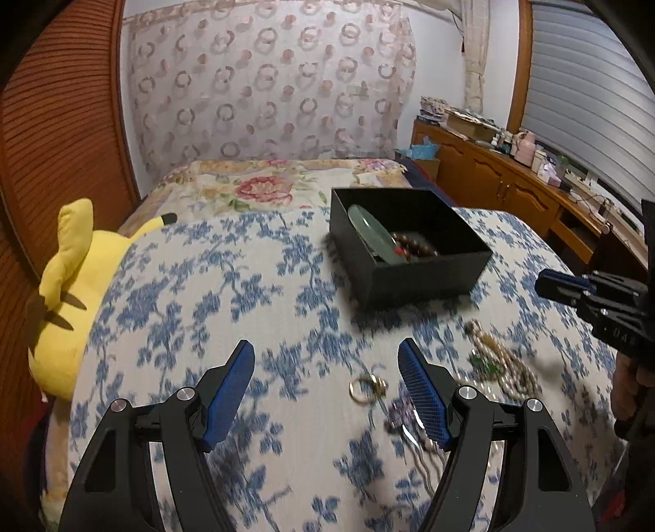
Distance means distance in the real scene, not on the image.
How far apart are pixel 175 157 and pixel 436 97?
2376 mm

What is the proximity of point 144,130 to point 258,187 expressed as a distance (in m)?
1.462

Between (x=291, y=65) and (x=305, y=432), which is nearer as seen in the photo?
(x=305, y=432)

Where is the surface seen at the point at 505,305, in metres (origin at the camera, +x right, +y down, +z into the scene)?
(0.199, 0.030, 0.229)

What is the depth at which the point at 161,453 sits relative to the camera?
11.2 cm

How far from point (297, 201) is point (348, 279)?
785 mm

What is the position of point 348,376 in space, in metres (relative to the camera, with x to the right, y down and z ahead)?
(0.015, 0.071, 0.173)

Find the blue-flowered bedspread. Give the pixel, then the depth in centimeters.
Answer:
(245,286), 22.9 centimeters

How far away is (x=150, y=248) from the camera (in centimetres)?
26.5

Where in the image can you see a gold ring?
(366,388)

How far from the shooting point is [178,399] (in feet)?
0.223

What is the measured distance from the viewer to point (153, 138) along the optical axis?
145.4cm

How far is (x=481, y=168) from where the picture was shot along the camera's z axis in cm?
131.9

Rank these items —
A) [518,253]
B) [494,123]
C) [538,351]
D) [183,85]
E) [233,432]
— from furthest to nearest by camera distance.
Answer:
1. [494,123]
2. [183,85]
3. [518,253]
4. [538,351]
5. [233,432]

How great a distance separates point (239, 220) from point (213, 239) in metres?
0.045

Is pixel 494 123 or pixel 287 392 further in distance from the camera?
pixel 494 123

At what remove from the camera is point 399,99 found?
168.7 centimetres

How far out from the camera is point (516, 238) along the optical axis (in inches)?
13.28

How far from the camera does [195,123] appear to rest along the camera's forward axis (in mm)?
1503
